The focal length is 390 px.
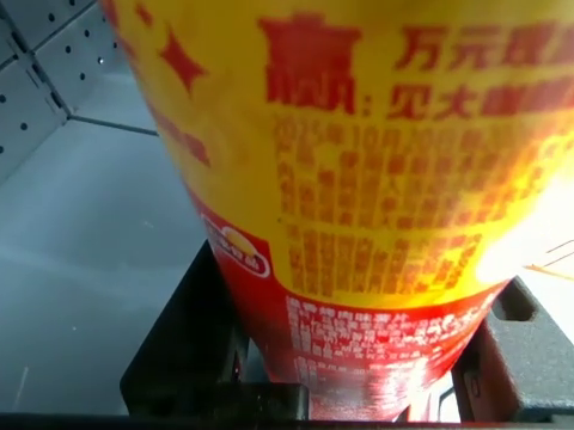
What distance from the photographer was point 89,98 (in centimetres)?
31.0

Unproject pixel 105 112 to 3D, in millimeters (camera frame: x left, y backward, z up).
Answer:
(132, -299, 74)

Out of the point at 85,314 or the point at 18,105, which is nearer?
the point at 85,314

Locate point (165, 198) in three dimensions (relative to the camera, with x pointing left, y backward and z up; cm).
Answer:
(7.7, -25.7, 1.0)

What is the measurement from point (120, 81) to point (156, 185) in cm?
11.2

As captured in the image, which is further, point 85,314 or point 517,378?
point 85,314

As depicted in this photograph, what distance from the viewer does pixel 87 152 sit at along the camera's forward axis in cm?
27.8

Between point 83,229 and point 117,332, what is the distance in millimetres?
65

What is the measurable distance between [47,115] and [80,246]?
4.64 inches

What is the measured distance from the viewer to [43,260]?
8.89 inches

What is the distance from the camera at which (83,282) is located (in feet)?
0.738

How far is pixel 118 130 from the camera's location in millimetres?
289

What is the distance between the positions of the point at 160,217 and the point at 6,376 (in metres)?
0.108

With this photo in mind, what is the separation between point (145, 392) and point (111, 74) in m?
0.311

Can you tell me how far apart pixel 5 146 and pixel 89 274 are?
115 millimetres

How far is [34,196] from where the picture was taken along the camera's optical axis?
25.3 centimetres

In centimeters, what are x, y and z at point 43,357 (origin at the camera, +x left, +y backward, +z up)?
(11.8, -19.8, -7.0)

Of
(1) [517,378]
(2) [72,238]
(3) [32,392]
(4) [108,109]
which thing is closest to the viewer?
(1) [517,378]

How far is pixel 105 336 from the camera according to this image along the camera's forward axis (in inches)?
8.40

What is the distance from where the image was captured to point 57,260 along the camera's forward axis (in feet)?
0.742

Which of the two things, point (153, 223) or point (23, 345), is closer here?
point (23, 345)

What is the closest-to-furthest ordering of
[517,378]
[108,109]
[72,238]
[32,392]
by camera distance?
[517,378] < [32,392] < [72,238] < [108,109]

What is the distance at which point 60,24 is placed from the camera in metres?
0.280
